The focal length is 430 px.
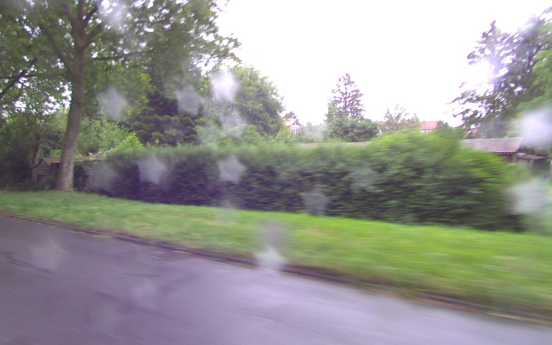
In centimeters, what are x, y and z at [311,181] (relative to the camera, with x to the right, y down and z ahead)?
(120, 29, 1499)

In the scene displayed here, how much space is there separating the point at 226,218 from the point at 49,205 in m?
6.08

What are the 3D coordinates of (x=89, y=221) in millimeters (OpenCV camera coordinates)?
(-4159, 1073, 9143)

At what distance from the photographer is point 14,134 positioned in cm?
3721

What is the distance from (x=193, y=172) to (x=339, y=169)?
6903 millimetres

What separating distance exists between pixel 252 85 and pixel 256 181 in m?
62.4

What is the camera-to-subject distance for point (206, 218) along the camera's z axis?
30.9ft

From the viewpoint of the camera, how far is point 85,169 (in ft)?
86.8

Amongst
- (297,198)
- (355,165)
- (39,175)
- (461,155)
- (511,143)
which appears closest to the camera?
(461,155)

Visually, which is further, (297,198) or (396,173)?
(297,198)

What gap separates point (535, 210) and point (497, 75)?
49943mm

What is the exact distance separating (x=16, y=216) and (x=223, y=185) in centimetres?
798

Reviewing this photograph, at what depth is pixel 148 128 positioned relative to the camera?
42863mm

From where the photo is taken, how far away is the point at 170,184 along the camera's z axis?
63.7 ft

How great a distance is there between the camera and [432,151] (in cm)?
1336

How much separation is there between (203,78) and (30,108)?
1042 inches

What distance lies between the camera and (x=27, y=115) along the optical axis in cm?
3917

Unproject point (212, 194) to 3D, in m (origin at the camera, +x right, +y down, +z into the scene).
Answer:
(-2.69, 0.90, 17.78)

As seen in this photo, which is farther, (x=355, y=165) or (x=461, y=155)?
(x=355, y=165)

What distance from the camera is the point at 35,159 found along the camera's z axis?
3177 cm

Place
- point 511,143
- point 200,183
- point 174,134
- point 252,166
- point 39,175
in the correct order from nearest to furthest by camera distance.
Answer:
point 252,166 < point 200,183 < point 39,175 < point 511,143 < point 174,134

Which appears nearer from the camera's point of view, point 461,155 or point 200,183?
point 461,155

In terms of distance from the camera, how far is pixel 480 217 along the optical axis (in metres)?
12.9
